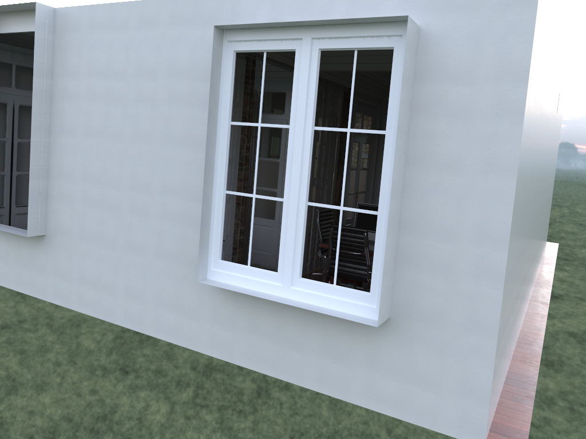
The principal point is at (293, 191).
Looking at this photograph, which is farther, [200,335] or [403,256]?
[200,335]

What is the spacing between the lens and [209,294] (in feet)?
14.0

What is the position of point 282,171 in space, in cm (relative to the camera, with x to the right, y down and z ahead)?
(-15, -28, 721)

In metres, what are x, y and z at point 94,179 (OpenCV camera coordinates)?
(-1.93, -0.12, 4.91)

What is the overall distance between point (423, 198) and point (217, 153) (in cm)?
164

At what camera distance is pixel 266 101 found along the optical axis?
7.31 meters

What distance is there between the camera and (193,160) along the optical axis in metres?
4.31

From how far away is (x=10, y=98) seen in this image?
6.46m

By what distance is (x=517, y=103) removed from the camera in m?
3.09

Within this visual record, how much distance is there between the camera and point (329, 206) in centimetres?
361

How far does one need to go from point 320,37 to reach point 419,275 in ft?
5.83

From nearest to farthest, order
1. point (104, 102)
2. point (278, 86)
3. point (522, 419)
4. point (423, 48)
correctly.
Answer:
point (423, 48)
point (522, 419)
point (104, 102)
point (278, 86)

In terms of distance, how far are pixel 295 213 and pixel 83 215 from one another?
2447 millimetres

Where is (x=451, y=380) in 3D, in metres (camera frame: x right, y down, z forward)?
(1.05, 1.25, 3.34)

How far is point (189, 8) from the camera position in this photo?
14.0ft

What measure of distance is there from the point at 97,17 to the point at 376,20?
2.87 meters

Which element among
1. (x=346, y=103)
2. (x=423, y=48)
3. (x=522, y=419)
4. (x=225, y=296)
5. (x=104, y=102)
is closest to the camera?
(x=423, y=48)

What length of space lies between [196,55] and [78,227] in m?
2.15

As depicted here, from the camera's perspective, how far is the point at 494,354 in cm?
320

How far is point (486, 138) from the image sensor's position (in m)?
3.18

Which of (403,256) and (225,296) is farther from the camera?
(225,296)

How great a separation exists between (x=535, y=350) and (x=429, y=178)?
9.13 ft

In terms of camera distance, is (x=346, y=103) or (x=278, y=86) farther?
(x=346, y=103)
